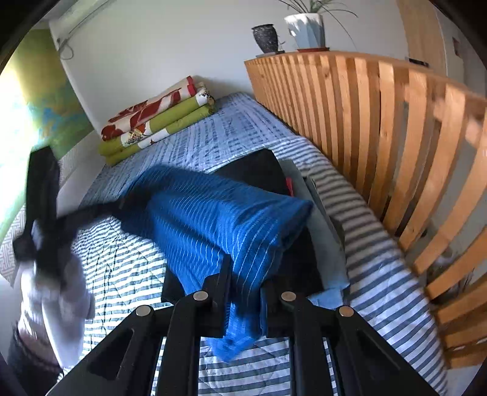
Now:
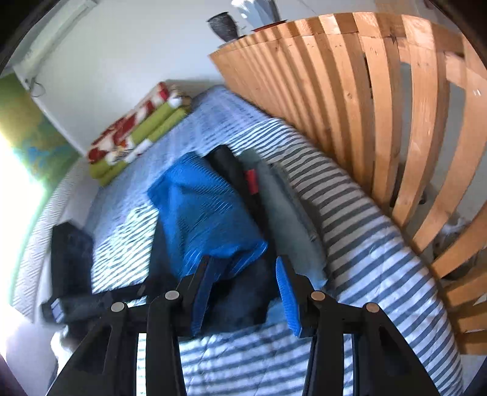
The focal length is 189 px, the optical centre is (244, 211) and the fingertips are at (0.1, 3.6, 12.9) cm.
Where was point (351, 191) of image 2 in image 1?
[367, 214]
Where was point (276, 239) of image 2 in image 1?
[313, 245]
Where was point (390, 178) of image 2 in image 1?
[402, 209]
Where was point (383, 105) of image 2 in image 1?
[411, 148]
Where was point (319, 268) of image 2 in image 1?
[344, 273]
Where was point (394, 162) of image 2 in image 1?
[408, 196]
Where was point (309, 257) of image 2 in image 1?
[336, 263]
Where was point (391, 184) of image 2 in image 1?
[401, 214]
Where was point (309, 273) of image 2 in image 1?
[334, 276]
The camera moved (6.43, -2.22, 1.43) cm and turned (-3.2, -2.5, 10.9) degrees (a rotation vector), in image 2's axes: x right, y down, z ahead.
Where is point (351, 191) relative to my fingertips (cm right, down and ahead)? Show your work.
Same point in image 1: (367, 214)
Lens distortion: too large to triangulate
Depth by eye ≈ 27.5 cm
Right of the camera ≈ 17.8 cm
Down from the camera ≈ -3.4 cm
From the fingertips = (right, down, depth) - fingertips = (17.8, -3.4, 27.5) - (0.1, 3.6, 12.9) = (17.7, -7.0, 14.6) cm
Between the fingers? no
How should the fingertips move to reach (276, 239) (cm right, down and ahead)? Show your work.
Same point in image 1: (313, 245)
Lens distortion: too large to triangulate
Depth by eye ≈ 21.6 cm
Right of the camera ≈ 3.8 cm
Down from the camera ≈ 3.3 cm
From the fingertips = (right, down, depth) - fingertips = (3.8, 3.3, 21.6) - (0.1, 3.6, 12.9) = (3.7, -0.3, 8.7) cm
Between the fingers? no
